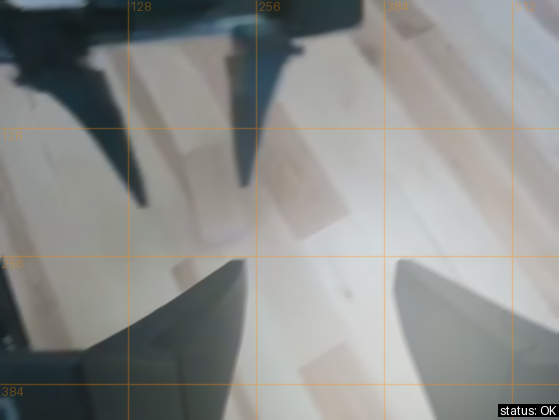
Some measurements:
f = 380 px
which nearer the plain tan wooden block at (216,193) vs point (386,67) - the plain tan wooden block at (216,193)
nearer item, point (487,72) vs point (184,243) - point (184,243)
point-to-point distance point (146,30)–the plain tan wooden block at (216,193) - 13 centimeters
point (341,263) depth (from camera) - 27 centimeters
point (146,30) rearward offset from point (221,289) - 9 centimeters
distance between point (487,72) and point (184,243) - 30 centimeters
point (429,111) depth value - 31 centimeters
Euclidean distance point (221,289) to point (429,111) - 29 centimeters
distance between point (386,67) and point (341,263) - 18 centimeters
